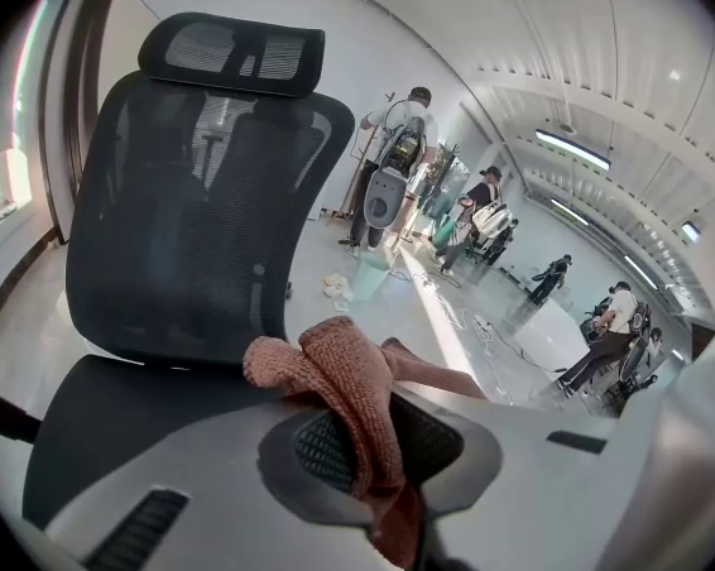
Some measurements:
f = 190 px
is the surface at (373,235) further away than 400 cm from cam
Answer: Nope
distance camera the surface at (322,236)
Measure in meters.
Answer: About 1.972 m from the camera.
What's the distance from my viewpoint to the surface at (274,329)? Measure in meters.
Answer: About 0.330 m from the camera.
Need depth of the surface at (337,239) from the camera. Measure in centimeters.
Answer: It's roughly 205.7 cm from the lens.
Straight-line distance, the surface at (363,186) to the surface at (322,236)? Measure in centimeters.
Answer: I get 69.1 cm.
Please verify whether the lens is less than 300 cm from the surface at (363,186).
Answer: Yep
